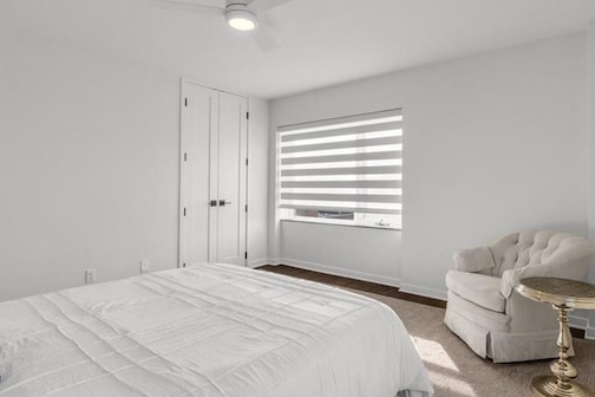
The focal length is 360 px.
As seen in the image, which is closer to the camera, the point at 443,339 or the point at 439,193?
the point at 443,339

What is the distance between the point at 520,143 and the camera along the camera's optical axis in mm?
3356

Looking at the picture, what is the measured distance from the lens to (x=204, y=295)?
2.01 meters

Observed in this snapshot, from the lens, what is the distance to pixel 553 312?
8.09ft

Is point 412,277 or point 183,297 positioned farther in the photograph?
point 412,277

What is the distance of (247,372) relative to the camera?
47.6 inches

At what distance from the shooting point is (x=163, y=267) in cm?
451

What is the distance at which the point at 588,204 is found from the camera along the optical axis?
2.86 meters

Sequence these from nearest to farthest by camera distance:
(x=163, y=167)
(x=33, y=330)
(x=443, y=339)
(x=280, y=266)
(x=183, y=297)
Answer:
(x=33, y=330), (x=183, y=297), (x=443, y=339), (x=163, y=167), (x=280, y=266)

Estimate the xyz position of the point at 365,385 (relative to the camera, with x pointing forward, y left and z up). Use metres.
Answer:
(1.51, -0.29, -0.77)

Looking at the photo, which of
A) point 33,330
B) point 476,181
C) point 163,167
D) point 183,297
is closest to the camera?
point 33,330

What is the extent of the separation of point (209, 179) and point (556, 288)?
4.06 metres

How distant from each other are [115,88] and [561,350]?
4583mm

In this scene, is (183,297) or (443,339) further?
(443,339)

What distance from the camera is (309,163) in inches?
212

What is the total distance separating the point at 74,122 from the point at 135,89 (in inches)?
28.9

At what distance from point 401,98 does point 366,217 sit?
5.42 ft

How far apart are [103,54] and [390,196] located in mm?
3561

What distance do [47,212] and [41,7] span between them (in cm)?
181

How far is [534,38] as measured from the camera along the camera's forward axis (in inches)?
124

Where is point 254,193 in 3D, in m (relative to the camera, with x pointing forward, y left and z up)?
(5.62, 0.64, 0.09)

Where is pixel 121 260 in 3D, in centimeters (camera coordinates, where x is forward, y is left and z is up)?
(416, 191, -67)

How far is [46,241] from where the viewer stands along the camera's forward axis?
12.0 ft
